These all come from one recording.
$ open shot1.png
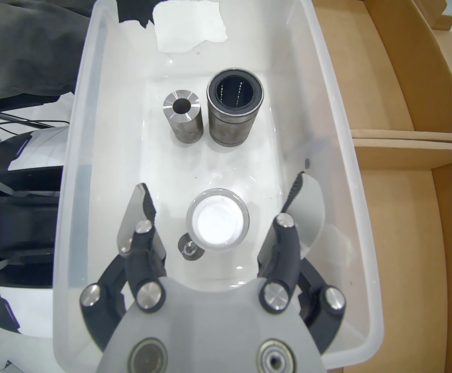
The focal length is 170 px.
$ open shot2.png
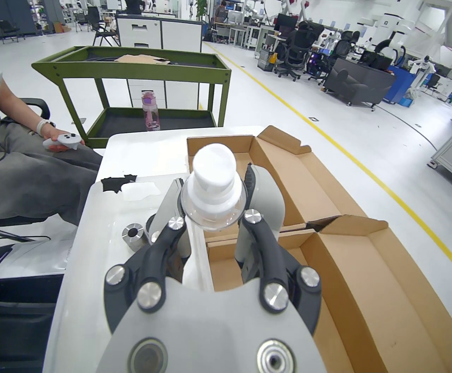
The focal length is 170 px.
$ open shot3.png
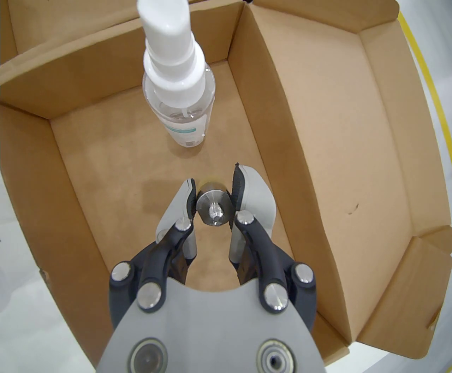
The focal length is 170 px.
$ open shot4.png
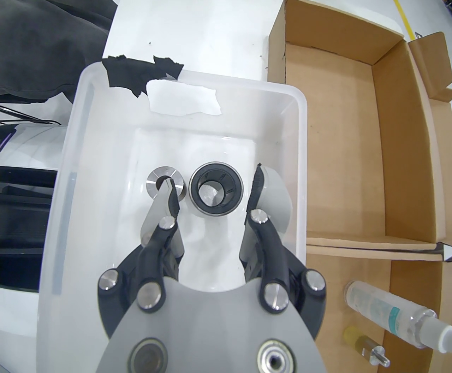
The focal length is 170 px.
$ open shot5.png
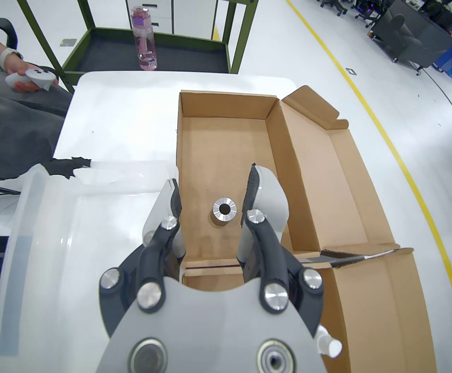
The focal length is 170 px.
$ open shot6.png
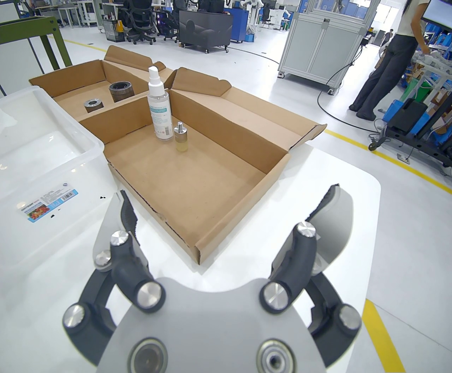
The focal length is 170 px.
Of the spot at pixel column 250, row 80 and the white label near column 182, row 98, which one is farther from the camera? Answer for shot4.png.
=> The white label near column 182, row 98
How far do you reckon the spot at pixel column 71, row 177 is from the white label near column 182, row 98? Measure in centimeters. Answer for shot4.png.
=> ~11.9 cm
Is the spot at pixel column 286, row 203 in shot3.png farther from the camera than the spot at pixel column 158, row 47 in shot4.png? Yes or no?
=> No
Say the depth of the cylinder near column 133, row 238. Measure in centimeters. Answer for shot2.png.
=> ~30.3 cm
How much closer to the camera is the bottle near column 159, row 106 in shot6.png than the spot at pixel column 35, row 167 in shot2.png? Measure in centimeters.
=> 15.4 cm
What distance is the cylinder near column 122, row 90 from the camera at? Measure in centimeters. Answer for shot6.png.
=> ~37.5 cm
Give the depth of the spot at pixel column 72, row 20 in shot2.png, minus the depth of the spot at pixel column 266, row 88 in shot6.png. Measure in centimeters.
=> 184.2 cm
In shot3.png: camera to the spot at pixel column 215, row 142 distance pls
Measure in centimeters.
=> ~18.8 cm
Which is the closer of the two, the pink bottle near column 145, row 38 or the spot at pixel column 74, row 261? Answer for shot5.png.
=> The spot at pixel column 74, row 261
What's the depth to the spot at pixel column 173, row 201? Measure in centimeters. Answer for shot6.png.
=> ~27.9 cm
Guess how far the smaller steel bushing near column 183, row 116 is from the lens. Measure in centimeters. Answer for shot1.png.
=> ~16.6 cm
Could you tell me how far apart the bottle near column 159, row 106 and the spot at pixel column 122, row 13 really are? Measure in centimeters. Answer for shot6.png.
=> ~493.9 cm
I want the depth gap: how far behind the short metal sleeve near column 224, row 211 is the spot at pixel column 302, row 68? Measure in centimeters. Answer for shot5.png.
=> ~138.5 cm
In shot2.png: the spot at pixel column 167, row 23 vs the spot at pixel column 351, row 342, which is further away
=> The spot at pixel column 167, row 23
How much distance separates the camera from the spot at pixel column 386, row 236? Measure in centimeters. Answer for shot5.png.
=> ~34.7 cm
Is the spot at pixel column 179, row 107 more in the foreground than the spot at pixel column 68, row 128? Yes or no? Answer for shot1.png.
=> Yes
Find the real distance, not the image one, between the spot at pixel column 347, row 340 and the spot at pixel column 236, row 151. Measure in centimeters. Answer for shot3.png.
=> ~22.2 cm
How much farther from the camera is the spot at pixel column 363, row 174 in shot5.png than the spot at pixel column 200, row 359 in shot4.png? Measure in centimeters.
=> 36.1 cm
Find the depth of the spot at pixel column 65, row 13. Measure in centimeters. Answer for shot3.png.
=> ~16.4 cm
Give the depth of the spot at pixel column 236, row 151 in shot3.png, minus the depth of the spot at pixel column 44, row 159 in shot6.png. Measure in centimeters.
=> -13.1 cm
